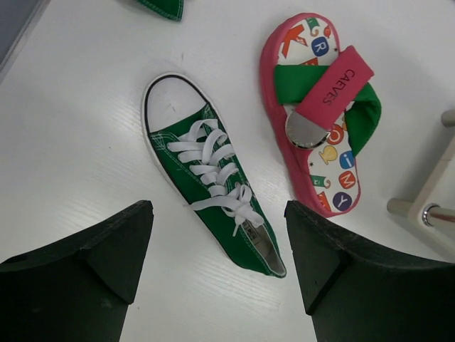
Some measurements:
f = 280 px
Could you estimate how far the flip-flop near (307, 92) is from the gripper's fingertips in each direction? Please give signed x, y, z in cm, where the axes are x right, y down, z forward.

[9.3, -10.8, 16.1]

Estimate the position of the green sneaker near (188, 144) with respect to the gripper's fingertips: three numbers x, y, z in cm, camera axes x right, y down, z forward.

[-3.7, -4.8, 14.1]

